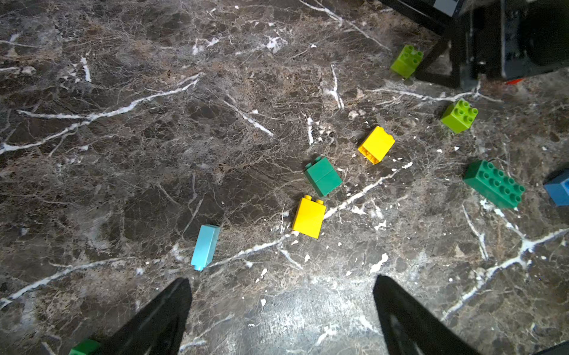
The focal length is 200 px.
Of the two upright gridlines in a rule-of-thirds overlay, which one, left or right, is more distant from the small dark green plastic brick near (x=487, y=179)?
left
Were the small yellow brick near (x=376, y=145) and the small dark green plastic brick near (x=487, y=179) swapped, would the camera then see the small yellow brick near (x=376, y=145) to the right or left of the small dark green plastic brick near (x=487, y=179)?
right
